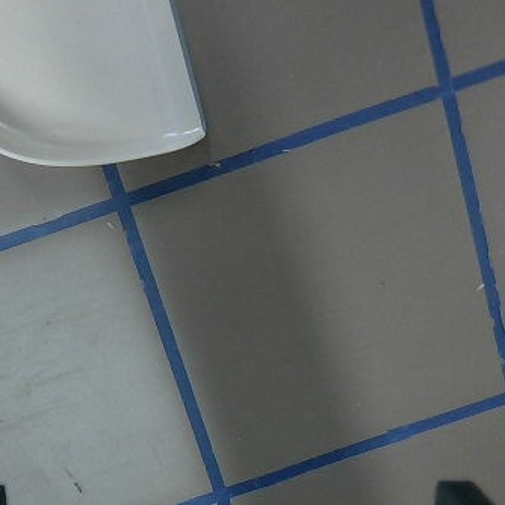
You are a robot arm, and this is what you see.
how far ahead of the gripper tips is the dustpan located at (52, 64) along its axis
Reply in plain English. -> Moving straight along its axis, the tool tip reaches the level of the dustpan located at (52, 64) after 13.6 inches.
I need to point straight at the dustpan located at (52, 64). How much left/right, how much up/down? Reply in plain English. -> In the wrist camera view, aligning the jaws with the dustpan located at (52, 64) takes a move of 3.8 inches left and 5.5 inches up.
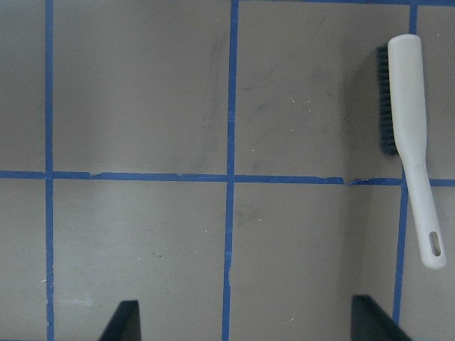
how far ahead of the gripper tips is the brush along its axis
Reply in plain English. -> Moving straight along its axis, the tool tip reaches the level of the brush after 10.4 inches.
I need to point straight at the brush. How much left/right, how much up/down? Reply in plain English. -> In the wrist camera view, aligning the jaws with the brush takes a move of 8.5 inches right and 3.4 inches up.
